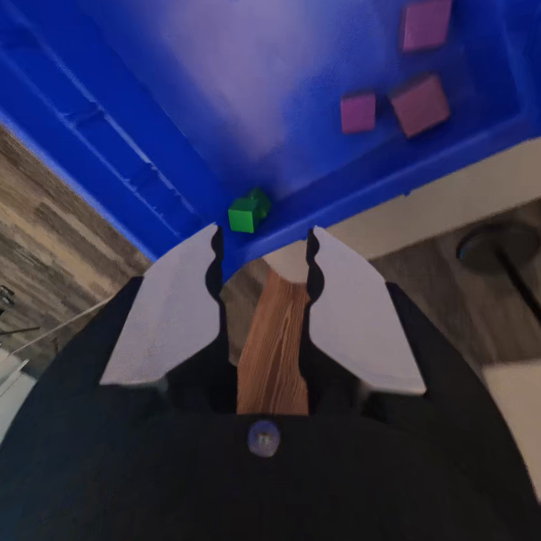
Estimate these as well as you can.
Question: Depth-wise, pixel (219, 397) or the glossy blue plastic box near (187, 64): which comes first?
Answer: The glossy blue plastic box near (187, 64), it seems.

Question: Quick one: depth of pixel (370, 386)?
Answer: Its depth is about 6.5 centimeters.

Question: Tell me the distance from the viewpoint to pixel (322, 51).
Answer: Around 16.1 centimeters.

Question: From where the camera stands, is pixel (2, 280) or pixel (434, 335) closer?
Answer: It's pixel (434, 335).

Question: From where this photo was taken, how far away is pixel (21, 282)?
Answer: Roughly 205.5 centimeters.

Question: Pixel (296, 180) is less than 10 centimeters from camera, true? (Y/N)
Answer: N

